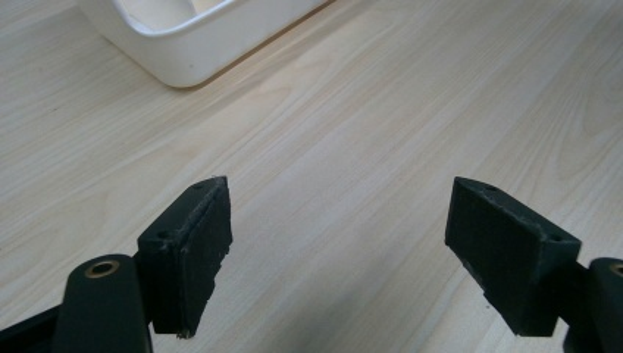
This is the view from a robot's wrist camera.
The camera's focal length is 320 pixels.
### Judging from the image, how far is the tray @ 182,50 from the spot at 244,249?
Close to 12.7 centimeters.

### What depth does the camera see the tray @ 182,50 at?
Close to 19.6 centimeters.

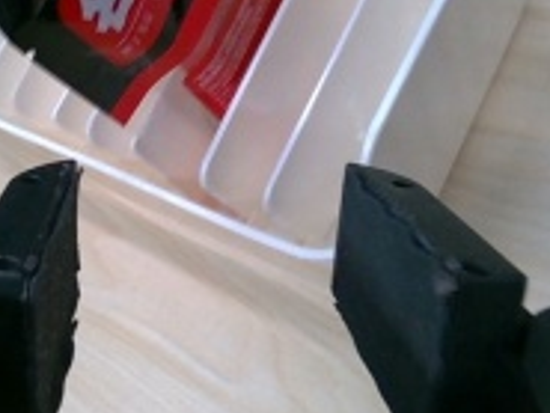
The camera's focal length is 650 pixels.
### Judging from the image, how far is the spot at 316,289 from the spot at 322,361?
Close to 2.6 centimeters.

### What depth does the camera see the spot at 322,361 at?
Close to 24.2 centimeters.

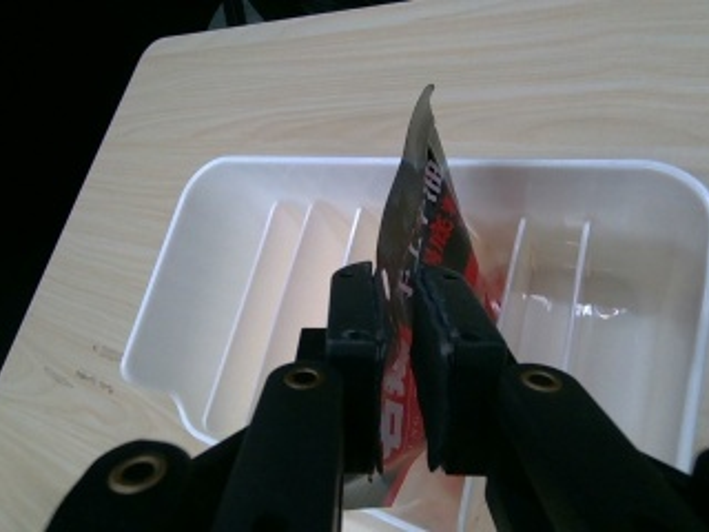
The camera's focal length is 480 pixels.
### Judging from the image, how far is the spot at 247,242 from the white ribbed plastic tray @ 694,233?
Close to 20.9 centimeters.

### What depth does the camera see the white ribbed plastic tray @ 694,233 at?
Close to 15.5 centimeters.

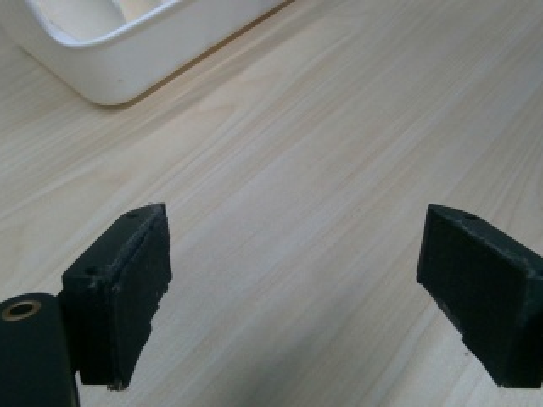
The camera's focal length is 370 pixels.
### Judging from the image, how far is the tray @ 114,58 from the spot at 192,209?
Close to 9.2 centimeters.

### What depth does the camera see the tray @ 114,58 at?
Close to 19.5 centimeters.

